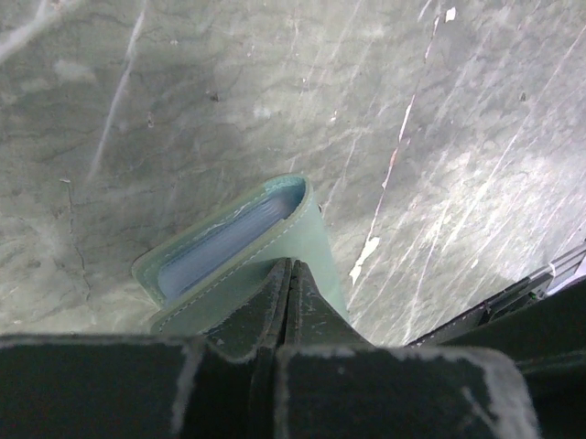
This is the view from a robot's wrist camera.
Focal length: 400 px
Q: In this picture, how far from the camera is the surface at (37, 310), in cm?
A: 12.9
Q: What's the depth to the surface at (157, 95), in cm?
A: 11.9
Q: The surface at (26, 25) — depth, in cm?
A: 9.4
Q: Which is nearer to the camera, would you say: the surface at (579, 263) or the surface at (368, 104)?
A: surface at (368, 104)
